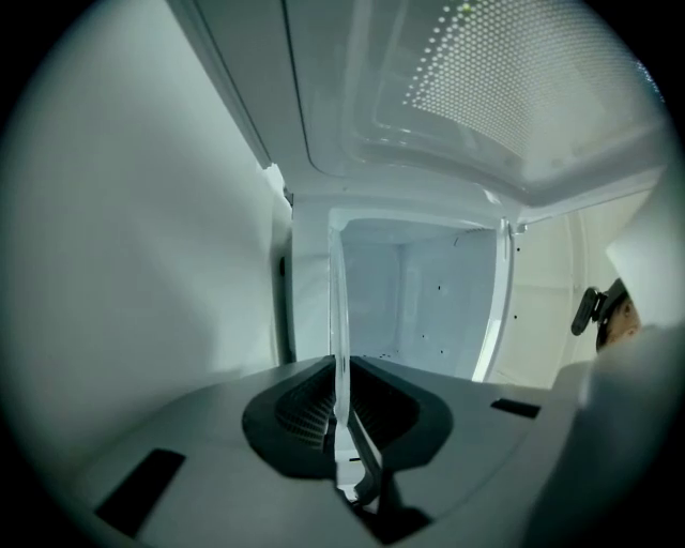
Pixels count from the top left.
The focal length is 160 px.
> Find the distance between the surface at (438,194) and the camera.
0.098 meters
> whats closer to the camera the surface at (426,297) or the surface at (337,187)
The surface at (337,187)
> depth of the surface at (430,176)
0.080 meters
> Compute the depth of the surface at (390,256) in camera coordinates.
0.381 meters
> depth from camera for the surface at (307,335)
0.124 meters
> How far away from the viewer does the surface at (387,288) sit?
0.389 meters
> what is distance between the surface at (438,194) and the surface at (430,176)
0.023 meters
